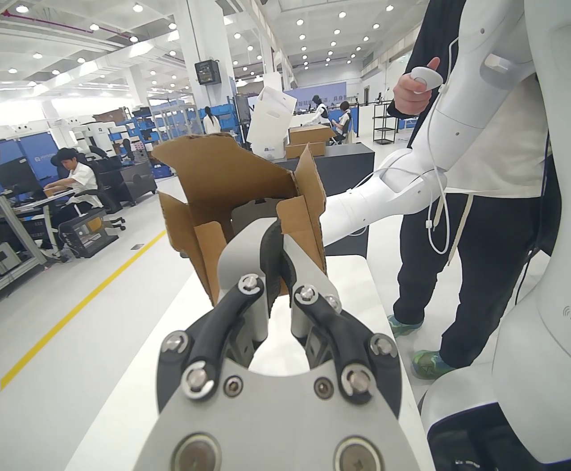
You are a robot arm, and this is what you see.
Prompt: Find the depth of pixel (420, 324). Use feet.
Response: 3.7 feet

Prompt: Where along the depth axis is pixel (167, 280), counting from the camera (feet)?
Response: 6.0 feet

Prompt: the camera and pixel (73, 321) more than 10 feet apart? Return a boolean.
Response: false

